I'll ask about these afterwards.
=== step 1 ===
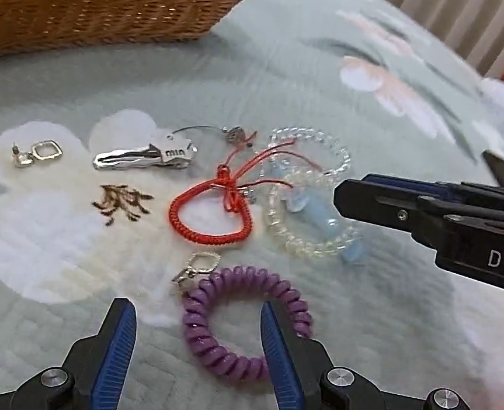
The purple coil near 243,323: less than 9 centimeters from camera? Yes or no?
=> No.
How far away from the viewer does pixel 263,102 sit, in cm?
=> It's roughly 27.0 centimeters from the lens.
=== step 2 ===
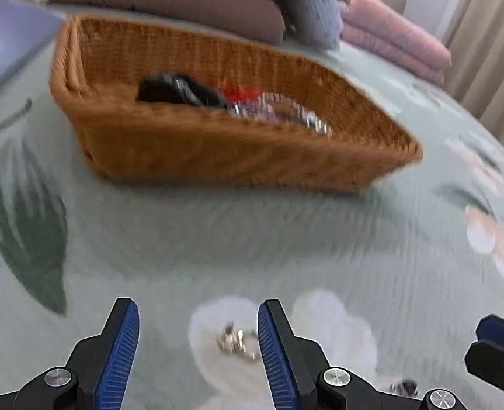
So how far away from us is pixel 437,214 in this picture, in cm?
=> Estimated at 36.2 centimeters.
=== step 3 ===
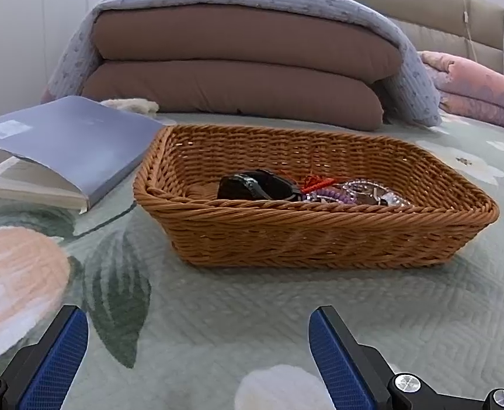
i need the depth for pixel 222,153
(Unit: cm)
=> About 36.8 centimeters.
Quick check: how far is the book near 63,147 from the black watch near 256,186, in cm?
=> It's about 22.6 centimeters.
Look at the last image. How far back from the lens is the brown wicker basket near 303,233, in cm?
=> I'd say 23.2 centimeters.
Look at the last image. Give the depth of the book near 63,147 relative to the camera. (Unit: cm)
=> About 34.3 centimeters from the camera.
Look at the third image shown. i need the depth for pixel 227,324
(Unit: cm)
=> I'd say 21.0 centimeters.
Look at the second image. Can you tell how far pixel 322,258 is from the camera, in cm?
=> Close to 23.2 centimeters.
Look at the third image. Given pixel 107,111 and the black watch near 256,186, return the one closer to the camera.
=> The black watch near 256,186 is nearer.
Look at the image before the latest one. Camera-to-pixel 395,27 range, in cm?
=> About 124.0 centimeters from the camera.
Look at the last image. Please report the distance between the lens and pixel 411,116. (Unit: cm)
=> About 78.7 centimeters from the camera.
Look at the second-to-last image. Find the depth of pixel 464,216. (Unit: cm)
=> About 39.4 centimeters.
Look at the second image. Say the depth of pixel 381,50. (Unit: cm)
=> Depth: 129.3 centimeters.
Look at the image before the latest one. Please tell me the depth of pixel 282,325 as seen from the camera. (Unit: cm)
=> Depth: 10.0 centimeters.
